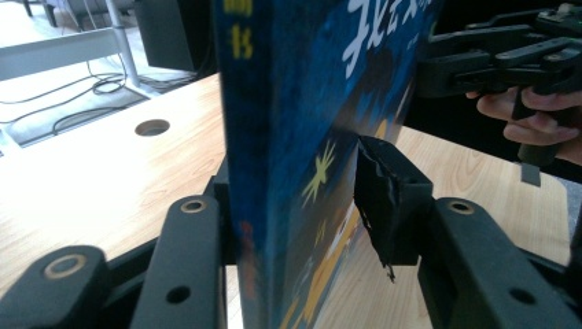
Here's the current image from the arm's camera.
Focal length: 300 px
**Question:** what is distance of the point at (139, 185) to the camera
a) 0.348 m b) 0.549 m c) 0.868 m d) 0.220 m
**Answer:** a) 0.348 m

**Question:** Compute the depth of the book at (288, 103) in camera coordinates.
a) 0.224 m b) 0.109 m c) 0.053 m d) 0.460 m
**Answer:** c) 0.053 m

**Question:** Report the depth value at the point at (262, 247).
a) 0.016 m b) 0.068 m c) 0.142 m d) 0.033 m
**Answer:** b) 0.068 m

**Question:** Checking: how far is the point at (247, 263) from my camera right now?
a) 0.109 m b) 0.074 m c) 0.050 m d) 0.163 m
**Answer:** b) 0.074 m

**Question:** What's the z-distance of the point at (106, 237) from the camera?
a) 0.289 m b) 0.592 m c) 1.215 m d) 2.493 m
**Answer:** a) 0.289 m

